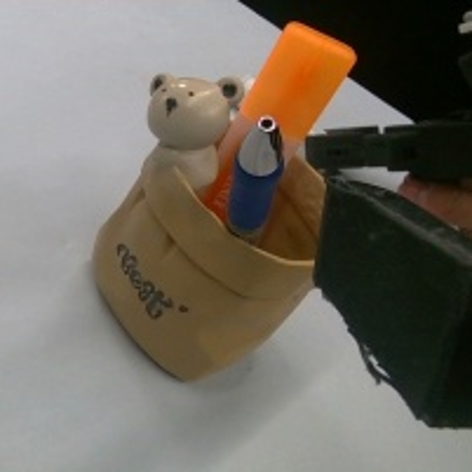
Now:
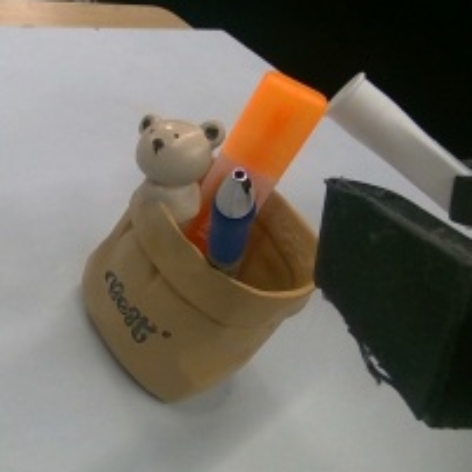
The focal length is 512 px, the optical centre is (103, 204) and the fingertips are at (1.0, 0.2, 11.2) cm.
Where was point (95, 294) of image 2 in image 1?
[106, 269]
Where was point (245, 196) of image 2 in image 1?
[272, 150]
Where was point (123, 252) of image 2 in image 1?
[135, 223]
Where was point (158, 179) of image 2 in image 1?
[172, 143]
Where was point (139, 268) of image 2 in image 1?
[153, 239]
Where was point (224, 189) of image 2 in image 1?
[247, 145]
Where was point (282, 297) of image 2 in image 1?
[309, 266]
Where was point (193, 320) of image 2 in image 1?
[212, 293]
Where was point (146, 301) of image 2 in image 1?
[161, 274]
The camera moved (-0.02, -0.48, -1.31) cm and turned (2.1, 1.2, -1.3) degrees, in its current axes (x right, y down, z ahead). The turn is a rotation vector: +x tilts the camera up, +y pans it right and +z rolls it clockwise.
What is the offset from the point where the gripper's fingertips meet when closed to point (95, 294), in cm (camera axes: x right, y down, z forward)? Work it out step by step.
Same point in image 1: (106, 269)
Lens distortion: small
With the camera's turn undone = (106, 269) rotated by (-2.1, -1.2, 1.3) degrees = (94, 288)
Parallax in y = 288 − 294 = -6 px, too small to triangulate
Depth ≈ 22.3 cm
Right of the camera = (x − centre x) × depth / focal length = (95 − 103) × 22.3 / 512 = -0.3 cm
Down from the camera = (y − centre y) × depth / focal length = (294 − 204) × 22.3 / 512 = 3.9 cm
Offset = (right, down, depth) − fingertips = (-0.3, 3.9, 22.3) − (1.0, 0.2, 11.2) = (-1.3, 3.7, 11.1) cm
Between the fingers? no
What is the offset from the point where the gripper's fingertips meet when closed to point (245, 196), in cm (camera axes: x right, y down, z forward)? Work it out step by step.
Same point in image 1: (272, 150)
Lens distortion: small
With the camera's turn undone = (272, 150) rotated by (-2.1, -1.2, 1.3) degrees = (261, 173)
Parallax in y = 173 − 196 = -23 px
Pixels from centre = 173 − 204 = -31 px
Depth = (focal length × move down − pixels from centre × move ahead) / parallax = (512 × (-0.48) − (-31) × (-1.31)) / (-23) = (-245.76 − 40.61) / (-23) = -286.37 / (-23) = 12.5 cm
Right of the camera = (x − centre x) × depth / focal length = (245 − 103) × 12.5 / 512 = 3.5 cm
Down from the camera = (y − centre y) × depth / focal length = (196 − 204) × 12.5 / 512 = -0.2 cm
Offset = (right, down, depth) − fingertips = (3.5, -0.2, 12.5) − (1.0, 0.2, 11.2) = (2.5, -0.4, 1.3) cm
Between the fingers? maybe
